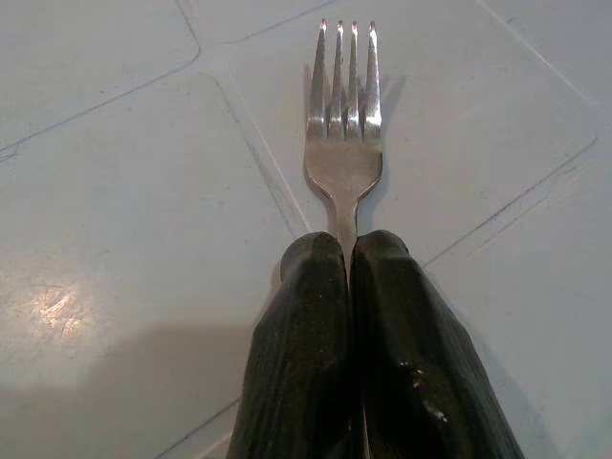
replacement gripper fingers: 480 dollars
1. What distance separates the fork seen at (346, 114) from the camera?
I'd say 12cm.
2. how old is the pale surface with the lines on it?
i can't tell its age from a photo.
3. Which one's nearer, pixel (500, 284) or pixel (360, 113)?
Pixel (500, 284) is closer to the camera.
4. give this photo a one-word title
cutlery
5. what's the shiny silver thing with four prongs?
it's a metal fork.
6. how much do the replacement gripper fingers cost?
they cost 480 dollars.
